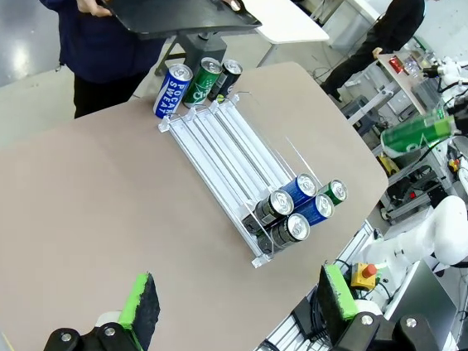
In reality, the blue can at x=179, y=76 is 4.8 cm wide.
